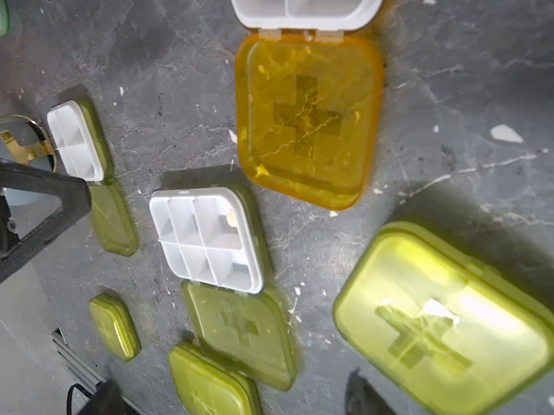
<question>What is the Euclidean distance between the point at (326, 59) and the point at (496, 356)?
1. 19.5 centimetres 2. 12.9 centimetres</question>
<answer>2</answer>
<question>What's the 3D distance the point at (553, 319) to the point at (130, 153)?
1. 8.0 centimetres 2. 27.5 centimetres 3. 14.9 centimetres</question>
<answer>2</answer>
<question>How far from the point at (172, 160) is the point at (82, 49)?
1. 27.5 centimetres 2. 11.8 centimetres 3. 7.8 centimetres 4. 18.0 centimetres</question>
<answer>2</answer>
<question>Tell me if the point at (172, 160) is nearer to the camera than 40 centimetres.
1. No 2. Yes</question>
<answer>2</answer>
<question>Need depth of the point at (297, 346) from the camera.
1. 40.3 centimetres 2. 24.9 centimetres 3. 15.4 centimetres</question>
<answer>2</answer>
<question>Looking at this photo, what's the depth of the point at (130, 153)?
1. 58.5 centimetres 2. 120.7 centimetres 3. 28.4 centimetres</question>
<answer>3</answer>
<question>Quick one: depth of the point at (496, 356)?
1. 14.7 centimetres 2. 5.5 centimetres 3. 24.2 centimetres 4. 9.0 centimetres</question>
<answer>1</answer>
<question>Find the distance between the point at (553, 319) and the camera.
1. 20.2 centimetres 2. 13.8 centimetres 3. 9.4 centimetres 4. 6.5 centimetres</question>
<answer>2</answer>
